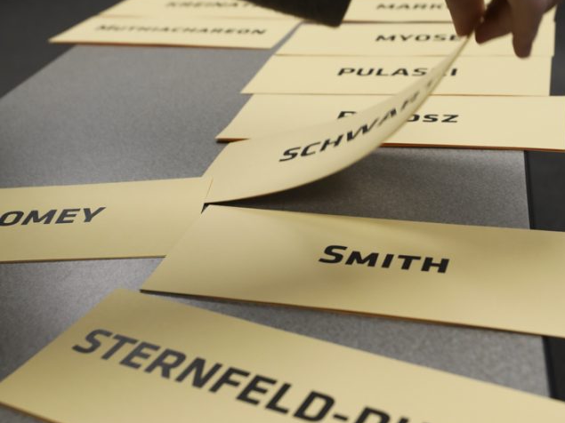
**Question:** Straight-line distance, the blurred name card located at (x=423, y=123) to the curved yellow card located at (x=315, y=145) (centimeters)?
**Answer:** About 11.3 centimeters

